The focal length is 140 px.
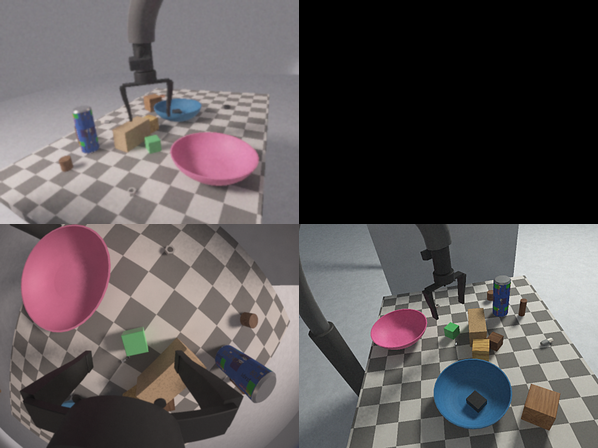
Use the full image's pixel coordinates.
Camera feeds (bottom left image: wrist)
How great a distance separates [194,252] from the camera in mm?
210

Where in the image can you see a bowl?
(65, 278)

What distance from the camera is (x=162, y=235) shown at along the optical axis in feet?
0.655

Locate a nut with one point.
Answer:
(171,248)

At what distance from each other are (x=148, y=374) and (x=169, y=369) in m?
0.052

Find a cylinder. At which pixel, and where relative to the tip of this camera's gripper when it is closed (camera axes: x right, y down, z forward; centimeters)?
(249,319), offset (21.2, -5.7, 6.7)

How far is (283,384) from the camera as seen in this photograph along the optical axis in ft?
3.877

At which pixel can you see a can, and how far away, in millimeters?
(246, 373), 161 millimeters

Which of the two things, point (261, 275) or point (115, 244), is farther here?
point (261, 275)

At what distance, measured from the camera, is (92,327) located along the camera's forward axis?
0.774 ft

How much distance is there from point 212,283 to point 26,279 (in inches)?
13.96

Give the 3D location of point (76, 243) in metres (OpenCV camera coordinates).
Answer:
(-0.127, -0.167, 0.178)

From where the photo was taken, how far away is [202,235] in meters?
0.200

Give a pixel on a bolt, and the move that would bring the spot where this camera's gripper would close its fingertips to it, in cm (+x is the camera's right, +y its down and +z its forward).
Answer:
(125, 360), offset (-2.6, 1.9, 10.1)

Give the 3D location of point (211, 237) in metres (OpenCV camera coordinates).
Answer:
(0.125, -0.194, 0.201)

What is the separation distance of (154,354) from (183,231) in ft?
0.806

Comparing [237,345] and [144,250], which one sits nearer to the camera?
[144,250]

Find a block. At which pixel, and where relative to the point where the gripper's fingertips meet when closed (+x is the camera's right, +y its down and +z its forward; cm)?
[134,341], offset (-0.5, -1.7, 6.2)

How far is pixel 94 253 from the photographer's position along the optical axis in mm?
189

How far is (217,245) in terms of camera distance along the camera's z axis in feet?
0.675

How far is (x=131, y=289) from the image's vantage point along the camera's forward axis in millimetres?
223

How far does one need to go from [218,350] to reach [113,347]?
0.210m
